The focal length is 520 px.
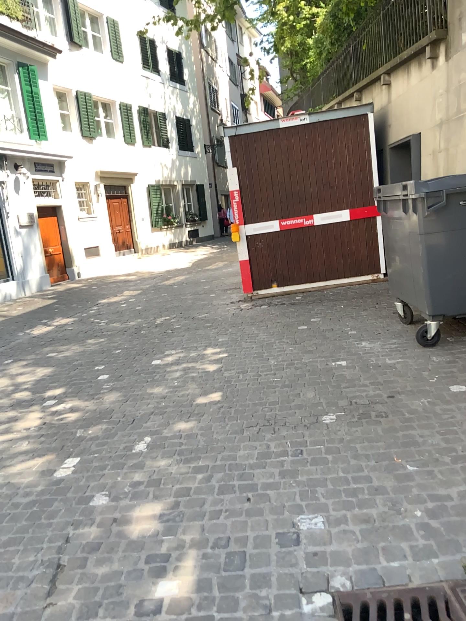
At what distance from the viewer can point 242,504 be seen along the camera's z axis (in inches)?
92.4

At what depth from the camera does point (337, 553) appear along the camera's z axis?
6.46 feet

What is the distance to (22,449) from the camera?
3.31 m

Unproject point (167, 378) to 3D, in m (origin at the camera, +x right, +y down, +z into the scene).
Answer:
(-0.57, 0.60, 4.41)

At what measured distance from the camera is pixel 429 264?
13.1ft

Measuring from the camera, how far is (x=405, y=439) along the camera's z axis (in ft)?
9.08

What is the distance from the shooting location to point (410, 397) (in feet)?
10.8

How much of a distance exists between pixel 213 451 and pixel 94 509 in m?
0.72

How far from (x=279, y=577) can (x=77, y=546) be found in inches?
34.8

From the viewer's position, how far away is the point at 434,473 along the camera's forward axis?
2.41 m

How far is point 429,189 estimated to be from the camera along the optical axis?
12.7 feet

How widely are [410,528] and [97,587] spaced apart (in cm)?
123

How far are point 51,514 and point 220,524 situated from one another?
86 centimetres

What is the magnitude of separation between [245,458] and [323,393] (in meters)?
1.01

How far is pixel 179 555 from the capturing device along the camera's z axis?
2051 millimetres

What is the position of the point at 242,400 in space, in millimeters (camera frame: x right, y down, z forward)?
(62, 647, 3646)

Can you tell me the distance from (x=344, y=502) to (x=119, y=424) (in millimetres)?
1758

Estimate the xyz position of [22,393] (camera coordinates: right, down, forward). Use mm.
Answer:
(-1871, 744, 4555)
